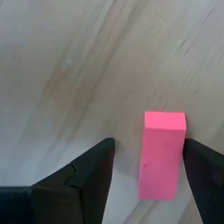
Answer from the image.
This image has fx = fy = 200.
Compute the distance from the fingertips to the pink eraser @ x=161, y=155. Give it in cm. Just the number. 1.0
